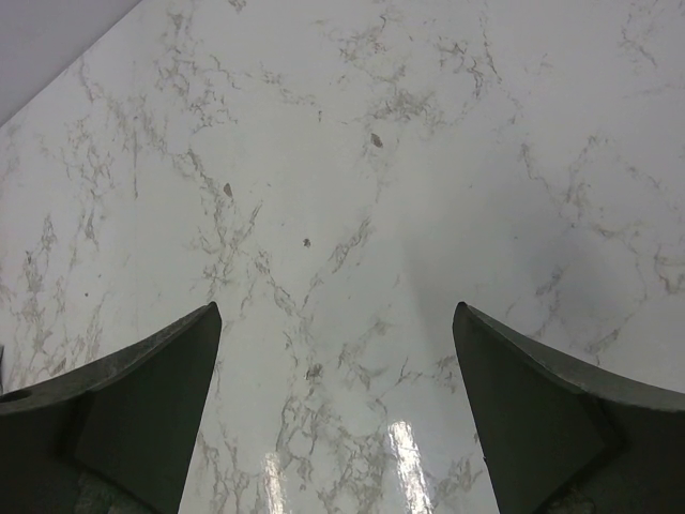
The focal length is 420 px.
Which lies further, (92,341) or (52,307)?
(52,307)

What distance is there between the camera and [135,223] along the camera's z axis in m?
0.382

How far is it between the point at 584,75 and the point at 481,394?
0.608 feet

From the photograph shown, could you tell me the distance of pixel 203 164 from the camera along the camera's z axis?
0.354 metres

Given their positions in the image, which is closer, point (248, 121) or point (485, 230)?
point (485, 230)

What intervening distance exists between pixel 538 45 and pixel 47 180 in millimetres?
531

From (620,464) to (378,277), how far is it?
0.186 m

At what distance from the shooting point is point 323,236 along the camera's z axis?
273mm

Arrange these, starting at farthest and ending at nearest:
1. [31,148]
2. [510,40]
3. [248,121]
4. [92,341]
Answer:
1. [31,148]
2. [92,341]
3. [248,121]
4. [510,40]

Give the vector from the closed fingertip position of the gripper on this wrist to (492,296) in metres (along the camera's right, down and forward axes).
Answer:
(0.079, -0.001, 0.063)

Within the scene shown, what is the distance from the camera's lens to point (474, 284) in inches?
8.55

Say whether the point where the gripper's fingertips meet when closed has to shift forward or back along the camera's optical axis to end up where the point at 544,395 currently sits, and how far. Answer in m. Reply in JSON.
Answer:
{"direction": "back", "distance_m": 0.064}

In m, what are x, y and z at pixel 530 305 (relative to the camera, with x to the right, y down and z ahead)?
(0.092, 0.023, 0.202)

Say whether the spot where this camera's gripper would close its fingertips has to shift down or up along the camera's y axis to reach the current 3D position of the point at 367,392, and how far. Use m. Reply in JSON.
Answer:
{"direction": "down", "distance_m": 0.054}

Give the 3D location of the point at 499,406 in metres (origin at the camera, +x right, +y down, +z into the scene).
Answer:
(0.042, 0.039, 0.109)

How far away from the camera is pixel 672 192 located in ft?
0.605

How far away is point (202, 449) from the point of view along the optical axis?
278 millimetres

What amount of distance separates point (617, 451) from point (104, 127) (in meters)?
0.527

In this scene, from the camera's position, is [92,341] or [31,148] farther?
[31,148]

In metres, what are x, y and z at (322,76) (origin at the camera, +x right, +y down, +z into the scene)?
(-0.013, -0.135, 0.310)

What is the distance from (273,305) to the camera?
0.914 feet

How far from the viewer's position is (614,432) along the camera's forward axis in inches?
2.48

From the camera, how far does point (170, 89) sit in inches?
16.11

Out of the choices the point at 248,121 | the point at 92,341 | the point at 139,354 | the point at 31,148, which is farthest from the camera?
the point at 31,148

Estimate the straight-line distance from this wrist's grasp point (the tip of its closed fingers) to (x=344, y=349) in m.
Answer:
0.102

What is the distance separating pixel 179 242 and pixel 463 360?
0.272 m

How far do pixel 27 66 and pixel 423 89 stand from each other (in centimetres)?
55.6
